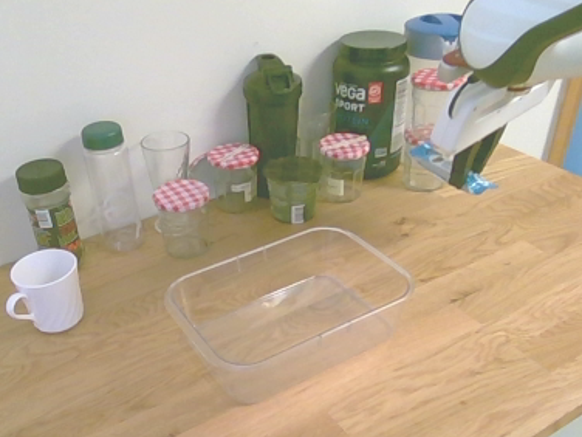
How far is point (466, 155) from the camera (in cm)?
76.3
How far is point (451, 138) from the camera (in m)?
0.682
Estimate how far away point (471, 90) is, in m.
0.658
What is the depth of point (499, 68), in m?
0.532
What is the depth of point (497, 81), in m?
0.546
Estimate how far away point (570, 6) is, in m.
0.458
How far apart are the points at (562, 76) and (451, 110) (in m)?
0.125
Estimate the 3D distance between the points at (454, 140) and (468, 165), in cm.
10.4
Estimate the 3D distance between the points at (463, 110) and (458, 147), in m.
0.051
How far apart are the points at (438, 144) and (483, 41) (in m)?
0.177
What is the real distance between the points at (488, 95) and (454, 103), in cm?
4.2
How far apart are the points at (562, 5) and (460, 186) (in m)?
0.358
